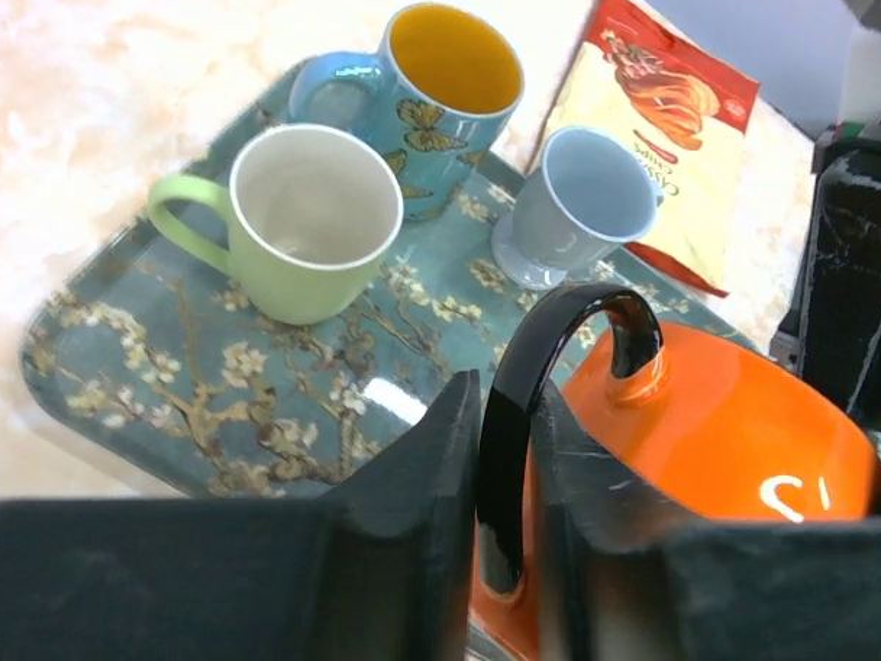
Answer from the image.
If this image were displayed mirrored, would the orange mug at pixel column 723, row 429 show up on the right or left half?
Answer: left
Starting above the black handle at pixel column 548, row 326, does the gripper need to move right in the image to reach the orange mug at pixel column 723, row 429?
Answer: yes
